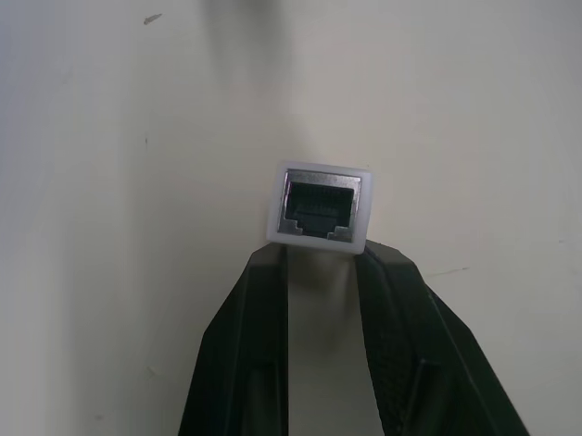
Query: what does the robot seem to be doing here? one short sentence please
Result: it seems to be picking up or holding a small piece with its gripper.
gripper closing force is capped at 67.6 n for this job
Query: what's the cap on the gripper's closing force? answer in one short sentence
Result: the closing force is capped at 67.6 n.
Query: From the coupler at (320, 202), how far is the point at (335, 280)?
Result: 2.5 centimetres
Query: How far is the point at (457, 336) from where the picture was taken?
Result: 6.4 centimetres
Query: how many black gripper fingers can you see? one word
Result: two
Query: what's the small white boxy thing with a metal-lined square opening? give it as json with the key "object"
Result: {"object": "ethernet coupler"}
